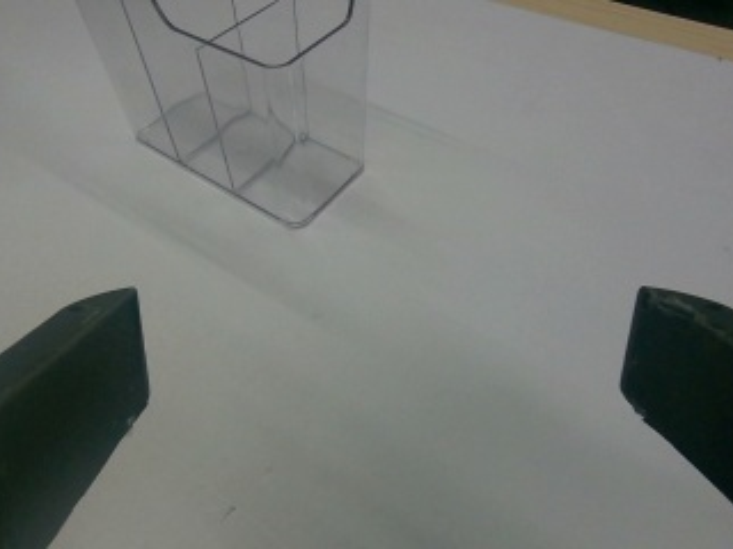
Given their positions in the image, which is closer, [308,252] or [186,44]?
[186,44]

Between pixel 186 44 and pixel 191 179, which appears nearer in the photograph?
pixel 186 44

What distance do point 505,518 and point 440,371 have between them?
0.180 ft

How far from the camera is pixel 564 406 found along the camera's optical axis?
191 mm

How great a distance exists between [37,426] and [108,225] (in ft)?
0.669

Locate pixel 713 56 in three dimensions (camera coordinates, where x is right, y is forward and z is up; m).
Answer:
(0.243, 0.363, 0.154)

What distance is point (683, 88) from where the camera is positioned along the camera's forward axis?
0.312 meters

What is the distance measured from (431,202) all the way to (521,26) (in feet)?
0.626

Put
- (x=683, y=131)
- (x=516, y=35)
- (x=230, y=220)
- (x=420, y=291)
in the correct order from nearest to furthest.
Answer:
(x=420, y=291), (x=230, y=220), (x=683, y=131), (x=516, y=35)

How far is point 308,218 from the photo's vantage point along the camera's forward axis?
0.244m

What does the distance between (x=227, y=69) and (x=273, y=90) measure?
0.022m

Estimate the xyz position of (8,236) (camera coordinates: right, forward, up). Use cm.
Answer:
(-17.7, 23.4, 1.9)

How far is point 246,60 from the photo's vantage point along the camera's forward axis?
175 millimetres

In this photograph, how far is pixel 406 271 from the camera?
22.7 cm

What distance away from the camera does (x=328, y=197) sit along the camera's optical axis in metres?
0.252

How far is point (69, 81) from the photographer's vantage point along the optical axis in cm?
31.5

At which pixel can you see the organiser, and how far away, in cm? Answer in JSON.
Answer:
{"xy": [246, 104], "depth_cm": 19.4}

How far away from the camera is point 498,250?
0.771 feet
